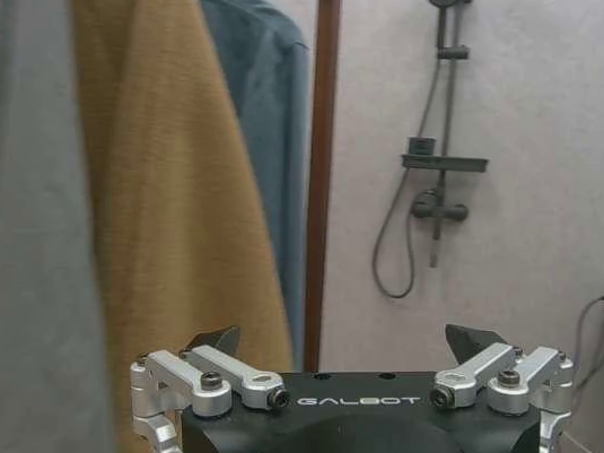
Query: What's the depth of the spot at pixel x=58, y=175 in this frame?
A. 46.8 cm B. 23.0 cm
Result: B
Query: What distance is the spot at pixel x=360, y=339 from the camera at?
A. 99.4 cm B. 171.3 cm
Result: B
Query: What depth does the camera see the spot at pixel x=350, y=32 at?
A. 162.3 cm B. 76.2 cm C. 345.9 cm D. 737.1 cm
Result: A
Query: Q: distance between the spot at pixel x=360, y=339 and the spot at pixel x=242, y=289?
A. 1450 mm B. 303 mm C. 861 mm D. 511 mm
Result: A
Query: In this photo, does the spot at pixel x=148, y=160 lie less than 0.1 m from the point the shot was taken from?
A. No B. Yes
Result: A
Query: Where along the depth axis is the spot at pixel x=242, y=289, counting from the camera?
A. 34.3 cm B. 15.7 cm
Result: A
